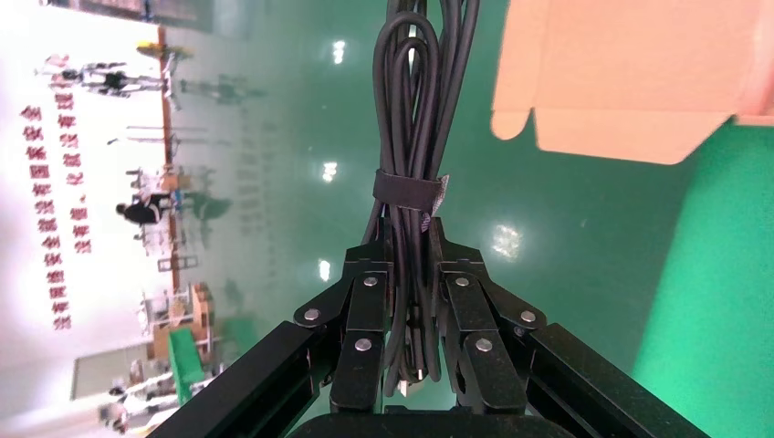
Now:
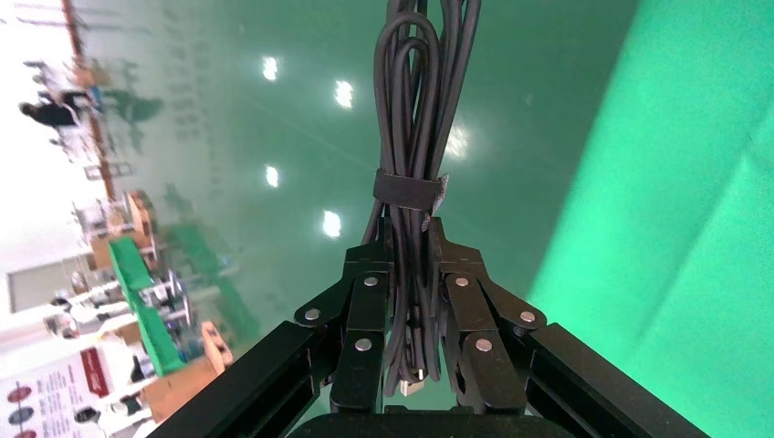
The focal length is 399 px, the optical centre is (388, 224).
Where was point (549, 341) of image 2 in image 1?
on the gripper
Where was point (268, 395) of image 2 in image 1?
on the gripper
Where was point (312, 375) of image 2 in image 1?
on the gripper
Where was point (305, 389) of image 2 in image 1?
on the gripper
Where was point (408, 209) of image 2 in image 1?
on the gripper
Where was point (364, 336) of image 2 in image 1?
on the gripper
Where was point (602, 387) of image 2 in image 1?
on the gripper
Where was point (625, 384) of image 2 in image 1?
on the gripper
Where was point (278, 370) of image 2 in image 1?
on the gripper
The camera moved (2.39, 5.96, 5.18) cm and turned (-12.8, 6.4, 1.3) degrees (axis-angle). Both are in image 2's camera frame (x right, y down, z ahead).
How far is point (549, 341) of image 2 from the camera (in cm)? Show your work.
In image 1: it moves with the camera, so can't triangulate
Depth ≈ 9.9 cm
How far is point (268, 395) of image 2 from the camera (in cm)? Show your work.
In image 1: it moves with the camera, so can't triangulate
Depth ≈ 8.8 cm
